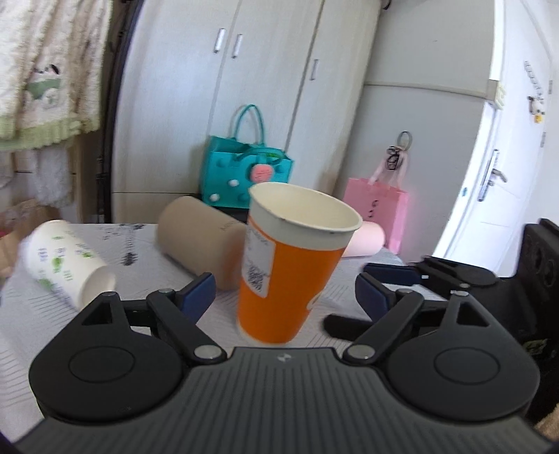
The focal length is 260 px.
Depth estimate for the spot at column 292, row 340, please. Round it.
9 inches

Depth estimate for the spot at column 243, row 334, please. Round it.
9 inches

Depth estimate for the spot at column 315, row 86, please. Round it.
40 inches

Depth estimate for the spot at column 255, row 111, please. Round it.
37 inches

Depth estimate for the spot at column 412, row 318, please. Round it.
3 inches

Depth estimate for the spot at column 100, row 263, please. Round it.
7 inches

